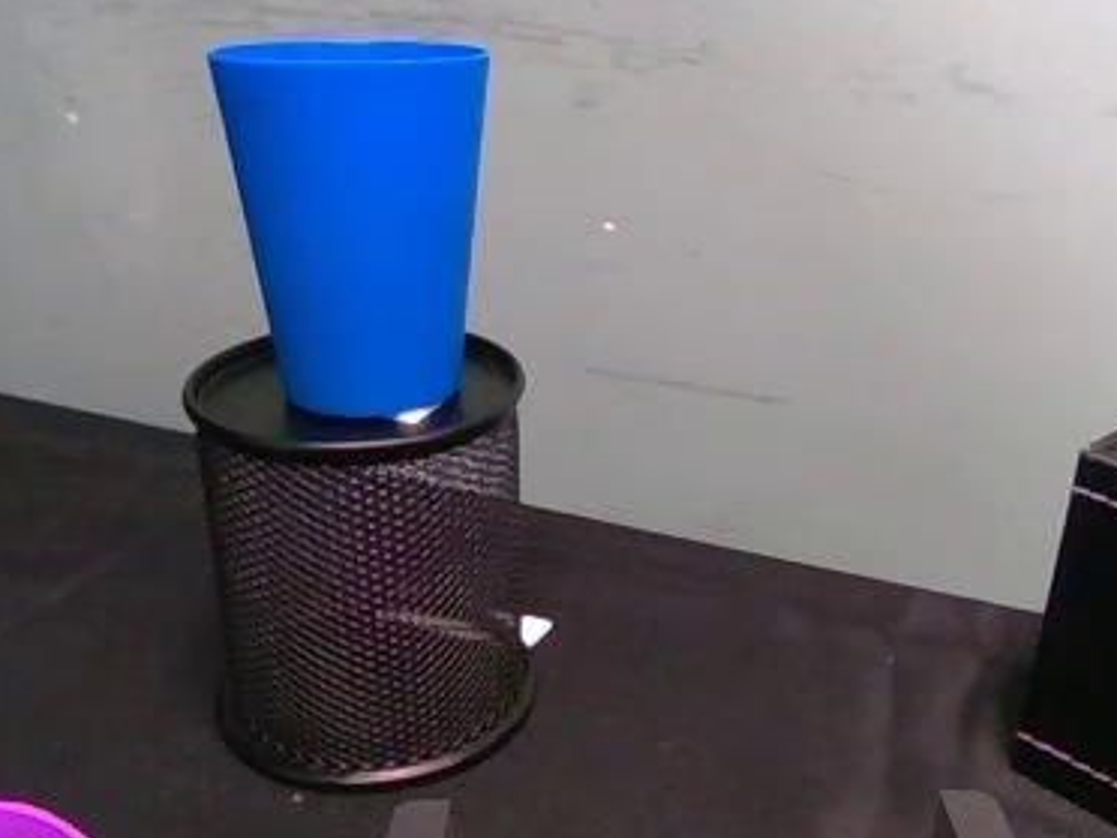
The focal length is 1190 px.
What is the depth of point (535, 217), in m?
0.713
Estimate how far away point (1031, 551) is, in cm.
67.2
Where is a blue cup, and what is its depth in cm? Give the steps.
Pixel: (352, 136)
Endpoints: (250, 229), (472, 229)
Apparent size = 472 - 250 = 222 px
Actual size ~ 5.0 cm
Distance from the camera = focal length * actual size / apparent size = 1190 * 5.0 / 222 = 26.8 cm
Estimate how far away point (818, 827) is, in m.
0.299
